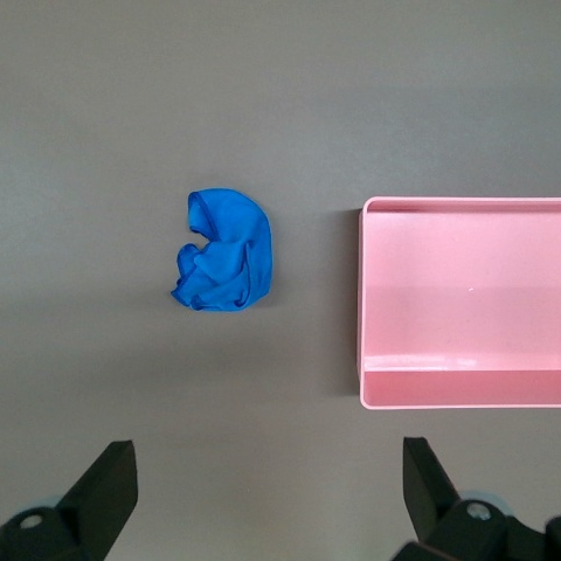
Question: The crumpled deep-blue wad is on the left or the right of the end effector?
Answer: left

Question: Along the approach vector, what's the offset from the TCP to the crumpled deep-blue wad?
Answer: 16.0 inches

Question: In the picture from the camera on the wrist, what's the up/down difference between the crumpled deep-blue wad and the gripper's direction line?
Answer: up 1.3 inches

